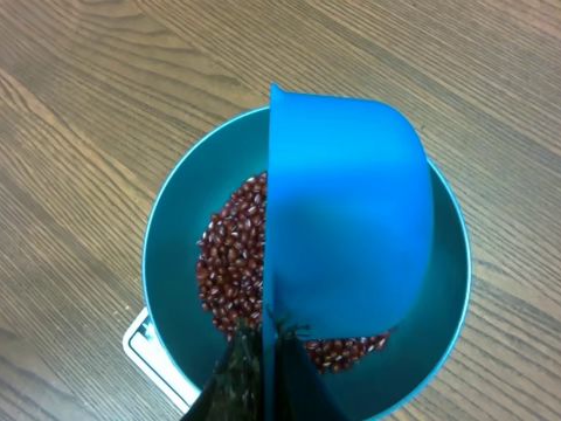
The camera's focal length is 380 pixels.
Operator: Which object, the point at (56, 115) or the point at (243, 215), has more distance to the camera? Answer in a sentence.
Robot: When the point at (56, 115) and the point at (243, 215) are compared by camera distance, the farther is the point at (56, 115).
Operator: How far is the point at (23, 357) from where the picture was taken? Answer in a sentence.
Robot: The distance between the lens and the point at (23, 357) is 30.7 cm.
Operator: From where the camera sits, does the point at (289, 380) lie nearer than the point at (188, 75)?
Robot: yep
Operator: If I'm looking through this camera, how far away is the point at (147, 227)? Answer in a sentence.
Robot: From the viewpoint of this photo, the point at (147, 227) is 20.5 cm away.
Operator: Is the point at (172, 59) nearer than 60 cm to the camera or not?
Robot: yep
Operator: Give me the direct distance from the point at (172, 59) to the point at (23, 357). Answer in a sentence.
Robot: The estimated distance from the point at (23, 357) to the point at (172, 59) is 28.2 cm.
